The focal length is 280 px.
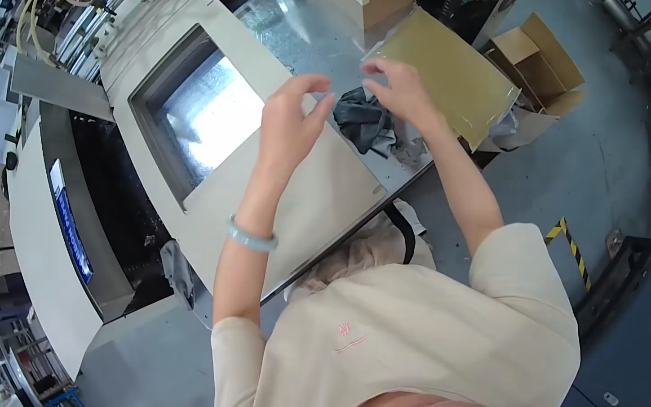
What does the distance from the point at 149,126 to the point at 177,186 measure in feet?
0.578

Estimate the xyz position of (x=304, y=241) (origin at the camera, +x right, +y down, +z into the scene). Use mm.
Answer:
(-33, 61, 440)

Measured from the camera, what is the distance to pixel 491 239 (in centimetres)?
31.2

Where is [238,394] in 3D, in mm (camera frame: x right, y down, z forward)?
(-90, 191, 218)

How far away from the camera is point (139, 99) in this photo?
0.531 metres

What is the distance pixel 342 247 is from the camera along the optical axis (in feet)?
1.747

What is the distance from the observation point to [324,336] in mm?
269

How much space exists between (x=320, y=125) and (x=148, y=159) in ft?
1.255

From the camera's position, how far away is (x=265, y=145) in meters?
0.300

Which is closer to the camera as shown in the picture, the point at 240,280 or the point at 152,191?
the point at 240,280

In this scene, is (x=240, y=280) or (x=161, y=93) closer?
(x=240, y=280)

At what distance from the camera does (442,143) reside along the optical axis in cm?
34.4

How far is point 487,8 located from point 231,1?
62.3 centimetres

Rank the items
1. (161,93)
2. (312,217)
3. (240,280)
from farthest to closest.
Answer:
1. (161,93)
2. (312,217)
3. (240,280)

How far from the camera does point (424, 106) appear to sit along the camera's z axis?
340mm

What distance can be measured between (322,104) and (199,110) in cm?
37.1

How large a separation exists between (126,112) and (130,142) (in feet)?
0.259

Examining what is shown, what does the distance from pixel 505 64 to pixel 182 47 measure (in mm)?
936

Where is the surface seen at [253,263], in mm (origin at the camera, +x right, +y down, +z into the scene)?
(-90, 74, 331)

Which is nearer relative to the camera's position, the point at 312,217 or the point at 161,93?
the point at 312,217

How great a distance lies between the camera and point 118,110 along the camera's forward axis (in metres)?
0.480

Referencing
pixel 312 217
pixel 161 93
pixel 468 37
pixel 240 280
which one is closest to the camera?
pixel 240 280

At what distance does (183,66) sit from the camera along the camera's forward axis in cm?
56.0
